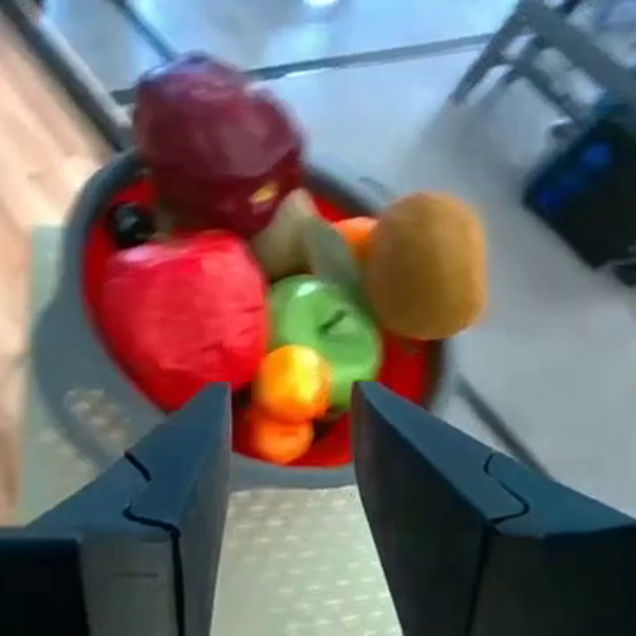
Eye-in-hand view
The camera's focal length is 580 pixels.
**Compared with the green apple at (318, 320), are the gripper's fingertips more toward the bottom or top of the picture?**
bottom

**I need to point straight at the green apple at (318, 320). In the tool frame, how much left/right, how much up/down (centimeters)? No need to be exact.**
2 to the right; 5 down

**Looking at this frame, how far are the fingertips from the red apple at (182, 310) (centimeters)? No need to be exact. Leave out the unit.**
12

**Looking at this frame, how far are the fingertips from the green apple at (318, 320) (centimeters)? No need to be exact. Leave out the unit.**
18

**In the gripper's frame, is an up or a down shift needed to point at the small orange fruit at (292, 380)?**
down

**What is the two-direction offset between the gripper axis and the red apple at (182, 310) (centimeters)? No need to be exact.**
4 to the left; 2 down

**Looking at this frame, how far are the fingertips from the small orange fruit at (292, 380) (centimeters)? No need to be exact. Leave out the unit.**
14

